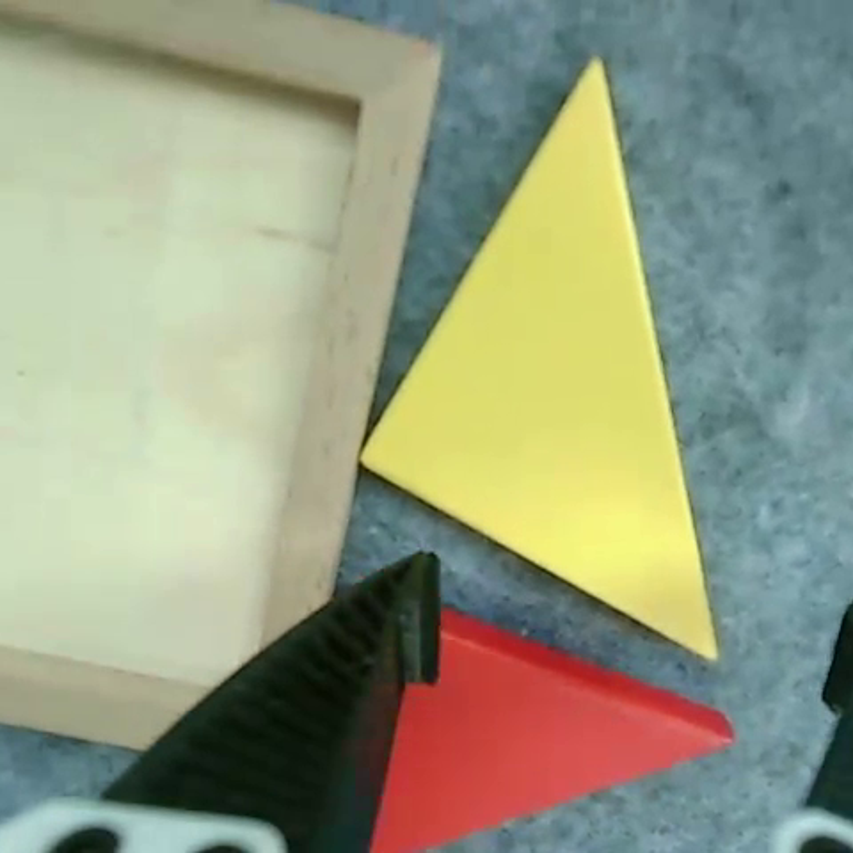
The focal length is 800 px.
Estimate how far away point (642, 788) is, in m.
0.15
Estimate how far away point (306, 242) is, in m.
0.12
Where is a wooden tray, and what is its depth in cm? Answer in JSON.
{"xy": [159, 191], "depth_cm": 12.2}
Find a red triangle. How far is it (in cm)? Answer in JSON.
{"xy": [523, 729], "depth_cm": 13.8}
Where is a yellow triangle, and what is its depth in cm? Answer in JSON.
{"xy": [526, 425], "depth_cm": 12.6}
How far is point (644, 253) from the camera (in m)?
0.13
